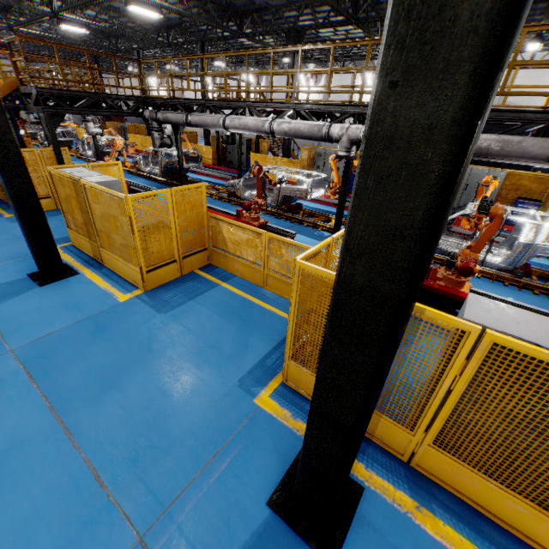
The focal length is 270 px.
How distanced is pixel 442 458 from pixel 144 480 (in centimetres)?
350

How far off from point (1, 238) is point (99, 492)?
30.1 feet

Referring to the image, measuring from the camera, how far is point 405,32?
1.05 m

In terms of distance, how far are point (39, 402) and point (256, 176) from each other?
758 centimetres

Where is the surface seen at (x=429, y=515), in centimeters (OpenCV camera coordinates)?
(174, 271, 308)

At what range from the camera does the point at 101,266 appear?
24.3 ft

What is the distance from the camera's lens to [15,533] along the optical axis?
9.06 ft

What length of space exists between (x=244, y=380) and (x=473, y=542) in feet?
10.7

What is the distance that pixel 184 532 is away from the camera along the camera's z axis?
2.84 meters

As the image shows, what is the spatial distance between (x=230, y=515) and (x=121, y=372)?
107 inches

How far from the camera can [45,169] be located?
10.5 meters

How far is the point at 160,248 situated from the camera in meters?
6.54

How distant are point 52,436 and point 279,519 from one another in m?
3.06

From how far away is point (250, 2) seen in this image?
15.0m

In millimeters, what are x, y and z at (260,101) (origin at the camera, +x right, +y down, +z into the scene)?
(-459, -5608, 8906)

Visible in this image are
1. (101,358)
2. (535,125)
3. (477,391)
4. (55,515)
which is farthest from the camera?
(535,125)

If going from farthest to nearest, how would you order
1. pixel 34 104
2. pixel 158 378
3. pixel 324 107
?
pixel 34 104 → pixel 324 107 → pixel 158 378

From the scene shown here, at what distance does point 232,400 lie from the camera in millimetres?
4184

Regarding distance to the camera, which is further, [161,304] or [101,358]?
[161,304]

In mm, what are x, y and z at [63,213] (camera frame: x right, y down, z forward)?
(-6147, -1783, 7980)

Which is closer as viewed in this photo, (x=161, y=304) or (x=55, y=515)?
(x=55, y=515)

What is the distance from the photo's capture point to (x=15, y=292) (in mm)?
6211

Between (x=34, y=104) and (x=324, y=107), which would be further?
(x=34, y=104)
